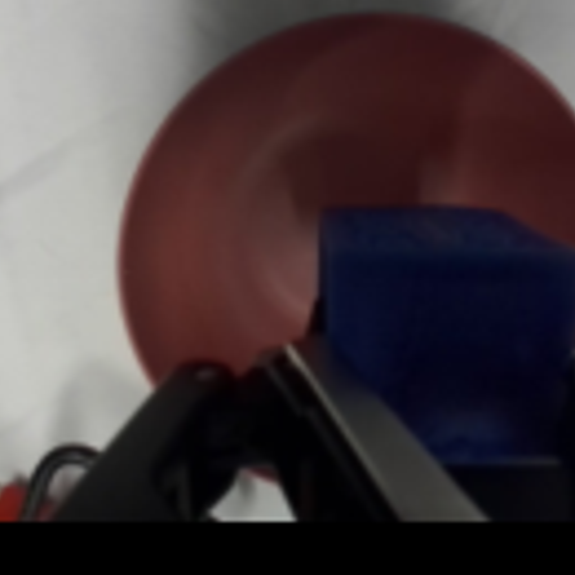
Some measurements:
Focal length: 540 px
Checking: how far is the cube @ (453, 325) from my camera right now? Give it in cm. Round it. 11 centimeters.
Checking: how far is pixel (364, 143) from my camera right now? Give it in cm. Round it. 23 centimeters.
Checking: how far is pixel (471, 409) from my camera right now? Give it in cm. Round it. 12 centimeters.
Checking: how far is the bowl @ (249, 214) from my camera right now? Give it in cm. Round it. 23 centimeters.
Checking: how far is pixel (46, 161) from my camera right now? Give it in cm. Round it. 23 centimeters.
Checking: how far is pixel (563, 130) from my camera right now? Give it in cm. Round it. 18 centimeters.
